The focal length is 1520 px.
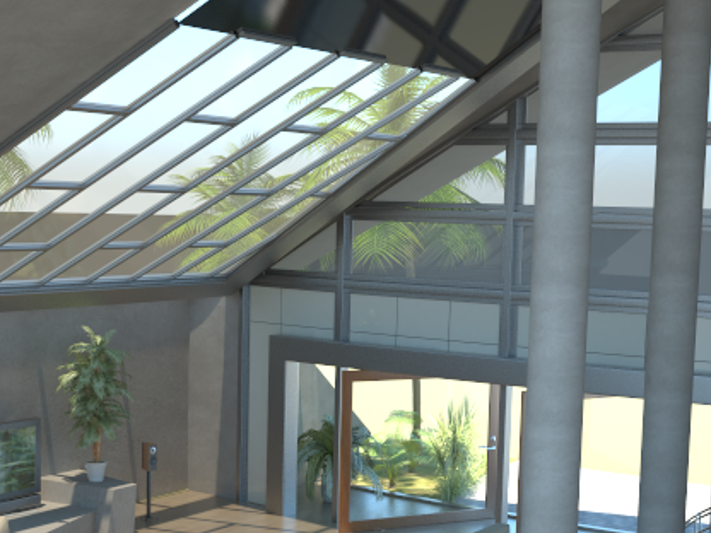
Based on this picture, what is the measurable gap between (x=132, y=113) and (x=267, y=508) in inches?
312

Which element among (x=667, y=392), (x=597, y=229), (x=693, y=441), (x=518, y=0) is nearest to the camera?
(x=667, y=392)

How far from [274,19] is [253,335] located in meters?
8.23

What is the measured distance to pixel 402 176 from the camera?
18.0 meters

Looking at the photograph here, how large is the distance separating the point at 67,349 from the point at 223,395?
8.37 feet

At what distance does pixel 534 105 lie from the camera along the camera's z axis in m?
16.9

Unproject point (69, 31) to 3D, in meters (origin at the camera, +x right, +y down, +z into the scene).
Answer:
(-2.00, -1.63, 10.80)

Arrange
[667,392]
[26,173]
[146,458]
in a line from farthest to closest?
[146,458]
[26,173]
[667,392]

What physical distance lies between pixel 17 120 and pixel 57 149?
0.82 meters

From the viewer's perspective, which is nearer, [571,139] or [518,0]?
[571,139]

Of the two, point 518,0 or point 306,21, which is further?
point 518,0

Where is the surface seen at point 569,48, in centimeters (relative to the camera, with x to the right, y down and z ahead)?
(136, -137, 979)

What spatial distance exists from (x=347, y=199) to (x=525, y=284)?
7.59ft

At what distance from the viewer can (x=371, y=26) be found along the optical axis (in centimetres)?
1300

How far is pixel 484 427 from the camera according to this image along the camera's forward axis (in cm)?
1904

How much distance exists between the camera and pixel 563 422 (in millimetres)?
9893

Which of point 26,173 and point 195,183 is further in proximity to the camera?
point 195,183

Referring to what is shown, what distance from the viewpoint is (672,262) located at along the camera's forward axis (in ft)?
38.9

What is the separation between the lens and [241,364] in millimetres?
19778

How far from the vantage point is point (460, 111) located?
53.2ft

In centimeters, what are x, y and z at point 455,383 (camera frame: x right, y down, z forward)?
(124, 146, 1878)

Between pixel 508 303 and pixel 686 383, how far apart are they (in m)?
5.23

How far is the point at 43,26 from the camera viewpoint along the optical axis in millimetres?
10562
